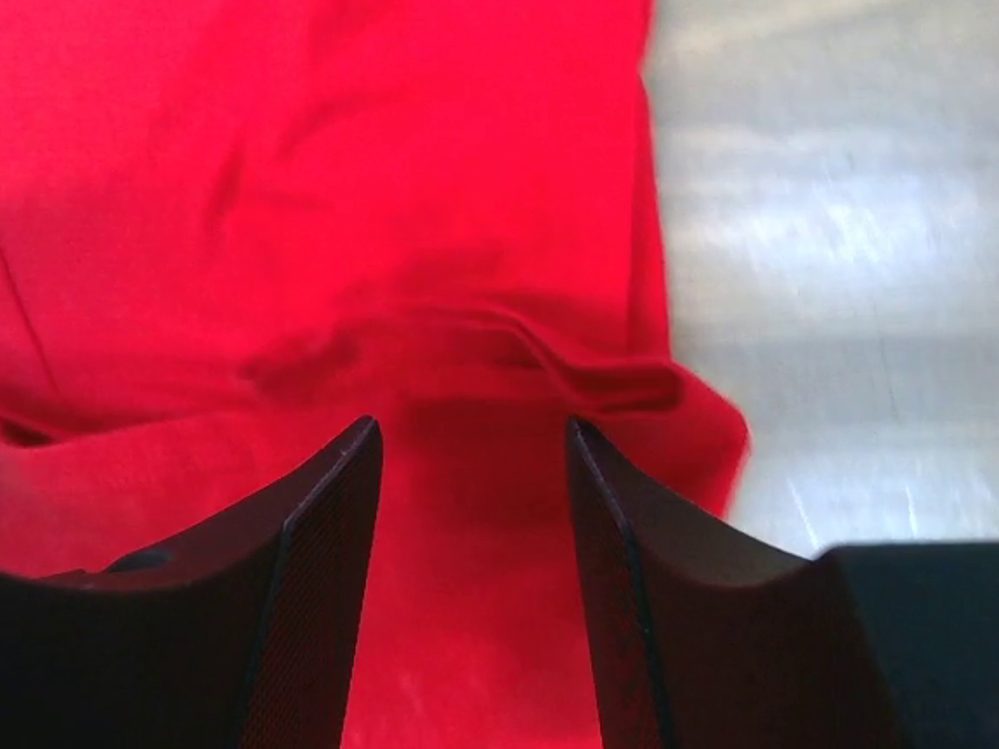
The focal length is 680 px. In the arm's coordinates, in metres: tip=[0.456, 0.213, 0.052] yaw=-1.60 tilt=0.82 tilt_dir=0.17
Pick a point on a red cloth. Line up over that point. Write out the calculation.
Red cloth: pixel (281, 181)
Going straight down, the gripper lands at: (484, 419)
Error right in the image: about -0.054 m
Error up in the image: about 0.059 m
Image right, in the arm's axes = (cos(yaw), sin(yaw)) = (cos(-1.60), sin(-1.60)) = (-0.029, -1.000)
Image up, in the arm's axes = (-sin(yaw), cos(yaw)) = (1.000, -0.029)
Move = error right * image right + error up * image up = -0.054 * (-0.029, -1.000) + 0.059 * (1.000, -0.029) = (0.061, 0.052) m
Goal = tip + move = (0.456, 0.213) + (0.061, 0.052) = (0.517, 0.265) m
Length of the move = sqrt(0.061^2 + 0.052^2) = 0.080 m
Lined up already (within 0.02 m)? 0.080 >= 0.02, so no
